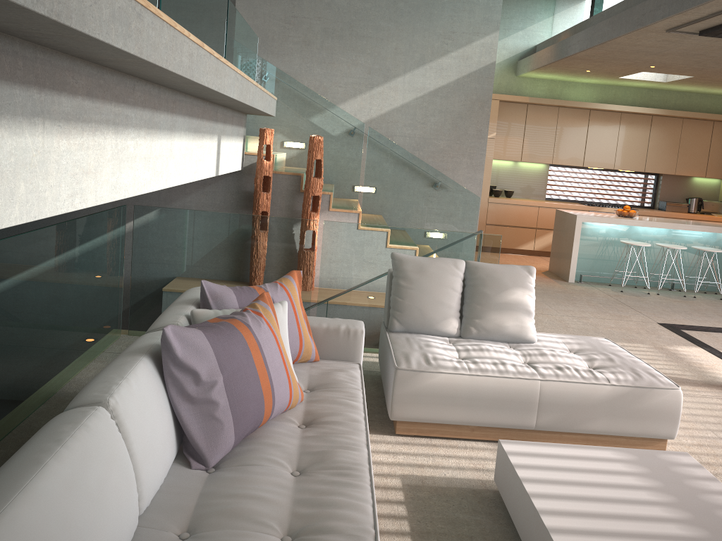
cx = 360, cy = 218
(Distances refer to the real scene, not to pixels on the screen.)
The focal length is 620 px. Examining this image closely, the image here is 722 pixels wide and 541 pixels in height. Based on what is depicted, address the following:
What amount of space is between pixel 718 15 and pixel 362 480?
5.29 meters

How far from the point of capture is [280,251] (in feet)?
15.1

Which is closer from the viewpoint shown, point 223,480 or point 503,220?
point 223,480

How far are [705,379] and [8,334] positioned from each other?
15.5ft

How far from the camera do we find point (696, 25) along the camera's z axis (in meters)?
5.89

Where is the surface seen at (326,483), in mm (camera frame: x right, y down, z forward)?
(-115, 895, 2099)

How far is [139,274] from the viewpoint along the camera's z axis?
4584 millimetres

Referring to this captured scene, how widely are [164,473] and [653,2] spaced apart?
19.6 ft

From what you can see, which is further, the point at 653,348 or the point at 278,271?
the point at 653,348

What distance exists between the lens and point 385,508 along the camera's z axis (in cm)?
269

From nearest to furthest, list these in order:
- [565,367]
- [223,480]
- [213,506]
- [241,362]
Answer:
[213,506] → [223,480] → [241,362] → [565,367]

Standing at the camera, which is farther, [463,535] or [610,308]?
[610,308]

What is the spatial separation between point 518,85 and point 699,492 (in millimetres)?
8787

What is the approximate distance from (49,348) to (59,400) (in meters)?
0.30

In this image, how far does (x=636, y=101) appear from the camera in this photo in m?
10.7

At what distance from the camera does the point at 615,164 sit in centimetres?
1039

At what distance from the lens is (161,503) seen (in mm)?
1929

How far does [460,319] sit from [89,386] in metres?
2.65

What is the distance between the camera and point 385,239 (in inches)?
182

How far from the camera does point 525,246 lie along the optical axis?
10270 mm

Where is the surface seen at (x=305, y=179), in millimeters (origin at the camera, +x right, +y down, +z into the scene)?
(-592, -417, 6660)

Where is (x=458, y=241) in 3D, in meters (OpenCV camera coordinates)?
(0.73, 0.17, 4.63)

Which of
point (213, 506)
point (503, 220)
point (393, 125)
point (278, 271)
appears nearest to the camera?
point (213, 506)
